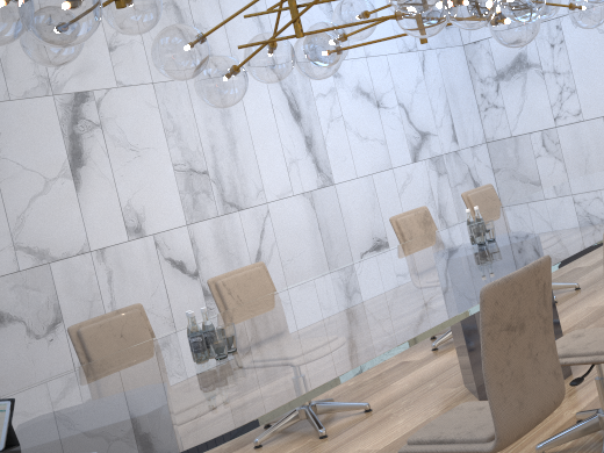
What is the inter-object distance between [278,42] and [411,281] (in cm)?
148

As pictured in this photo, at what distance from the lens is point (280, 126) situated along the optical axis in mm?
10013

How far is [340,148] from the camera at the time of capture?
1062 centimetres

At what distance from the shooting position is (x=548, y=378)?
376 centimetres

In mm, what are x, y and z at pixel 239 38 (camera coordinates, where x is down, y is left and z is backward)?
(-1775, 587, -9761)

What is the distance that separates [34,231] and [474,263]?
3.94 metres

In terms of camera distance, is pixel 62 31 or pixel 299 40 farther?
pixel 299 40

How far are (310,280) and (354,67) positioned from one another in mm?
5091

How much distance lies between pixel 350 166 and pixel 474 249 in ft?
16.3

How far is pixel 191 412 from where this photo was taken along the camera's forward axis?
11.4 feet

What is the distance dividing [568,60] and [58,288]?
6.56 m

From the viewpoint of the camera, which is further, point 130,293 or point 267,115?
point 267,115

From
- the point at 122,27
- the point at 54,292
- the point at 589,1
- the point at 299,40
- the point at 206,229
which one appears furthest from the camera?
the point at 206,229

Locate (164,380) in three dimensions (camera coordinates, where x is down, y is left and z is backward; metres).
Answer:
(0.60, 0.53, -4.19)

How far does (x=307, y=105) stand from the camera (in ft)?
33.9

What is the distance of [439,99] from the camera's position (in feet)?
39.5

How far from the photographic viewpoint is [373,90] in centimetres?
1114

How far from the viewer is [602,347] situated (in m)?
4.40

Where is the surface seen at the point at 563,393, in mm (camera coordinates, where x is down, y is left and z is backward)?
(628, -984, -3854)

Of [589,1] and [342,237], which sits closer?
[589,1]

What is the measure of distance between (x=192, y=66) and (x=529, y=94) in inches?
308

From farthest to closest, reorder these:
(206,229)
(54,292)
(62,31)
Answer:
(206,229) → (54,292) → (62,31)

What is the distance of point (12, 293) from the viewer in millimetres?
7763
